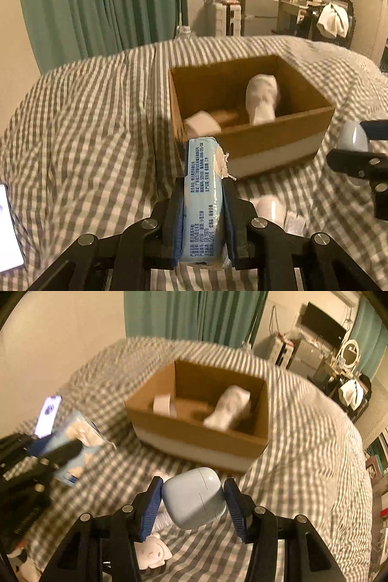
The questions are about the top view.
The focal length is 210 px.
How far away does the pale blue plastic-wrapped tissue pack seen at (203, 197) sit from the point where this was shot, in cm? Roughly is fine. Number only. 10
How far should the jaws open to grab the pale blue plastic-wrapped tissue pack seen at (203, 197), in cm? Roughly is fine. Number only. 2
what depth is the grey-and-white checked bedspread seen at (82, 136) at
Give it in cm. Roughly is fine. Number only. 29
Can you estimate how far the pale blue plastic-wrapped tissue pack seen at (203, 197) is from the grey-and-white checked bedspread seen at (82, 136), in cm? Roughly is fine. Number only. 28
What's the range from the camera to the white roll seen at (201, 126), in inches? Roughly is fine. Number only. 11
